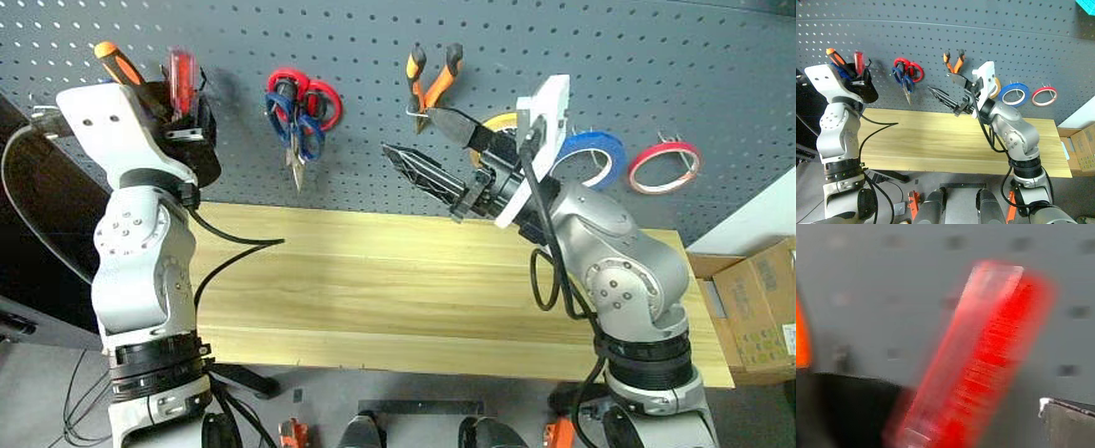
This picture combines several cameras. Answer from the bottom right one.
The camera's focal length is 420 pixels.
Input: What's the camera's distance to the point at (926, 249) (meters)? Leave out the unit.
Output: 0.187
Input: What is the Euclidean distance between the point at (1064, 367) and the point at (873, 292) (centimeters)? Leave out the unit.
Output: 9.4
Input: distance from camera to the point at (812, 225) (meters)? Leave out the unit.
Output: 0.188
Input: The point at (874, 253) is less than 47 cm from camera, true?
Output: yes
